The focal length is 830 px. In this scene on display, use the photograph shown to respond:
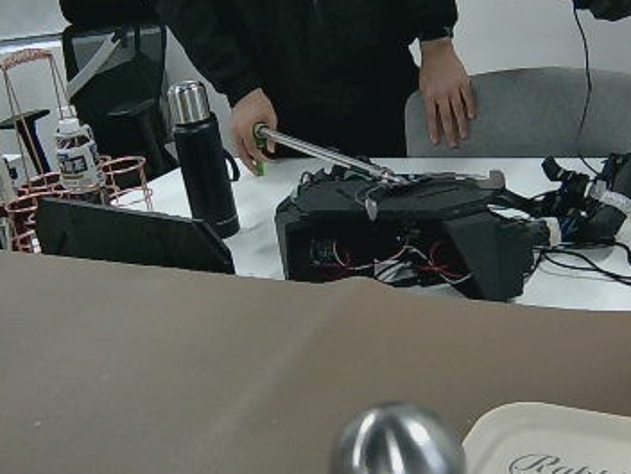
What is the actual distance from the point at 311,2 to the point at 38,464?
3.643 ft

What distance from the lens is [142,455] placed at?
0.598 metres

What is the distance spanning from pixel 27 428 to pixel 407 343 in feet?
1.013

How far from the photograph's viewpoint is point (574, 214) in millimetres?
1039

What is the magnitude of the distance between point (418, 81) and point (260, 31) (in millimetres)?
329

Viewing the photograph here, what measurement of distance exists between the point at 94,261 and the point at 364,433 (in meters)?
0.917

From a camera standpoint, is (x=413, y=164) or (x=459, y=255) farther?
(x=413, y=164)

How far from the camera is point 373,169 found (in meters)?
1.050

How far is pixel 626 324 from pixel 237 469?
0.316 meters

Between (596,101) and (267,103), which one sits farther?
(267,103)

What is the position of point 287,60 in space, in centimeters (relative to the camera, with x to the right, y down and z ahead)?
(-5.3, -33.8, 157.3)

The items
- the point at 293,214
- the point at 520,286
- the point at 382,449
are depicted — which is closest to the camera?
the point at 382,449

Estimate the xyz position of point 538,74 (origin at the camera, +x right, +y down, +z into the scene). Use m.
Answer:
(0.387, -0.282, 1.425)

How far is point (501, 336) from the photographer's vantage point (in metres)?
0.662

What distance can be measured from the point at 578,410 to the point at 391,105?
45.45 inches

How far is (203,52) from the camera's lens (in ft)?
5.180

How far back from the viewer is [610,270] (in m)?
0.972

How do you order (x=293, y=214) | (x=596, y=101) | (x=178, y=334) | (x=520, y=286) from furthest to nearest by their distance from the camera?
(x=596, y=101)
(x=293, y=214)
(x=520, y=286)
(x=178, y=334)

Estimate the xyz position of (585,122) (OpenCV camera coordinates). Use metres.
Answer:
(0.454, -0.192, 1.383)

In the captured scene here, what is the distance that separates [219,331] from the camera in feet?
2.493

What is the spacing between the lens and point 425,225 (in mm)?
955

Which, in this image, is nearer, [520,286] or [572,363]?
[572,363]

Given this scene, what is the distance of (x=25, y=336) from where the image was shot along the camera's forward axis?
0.829m
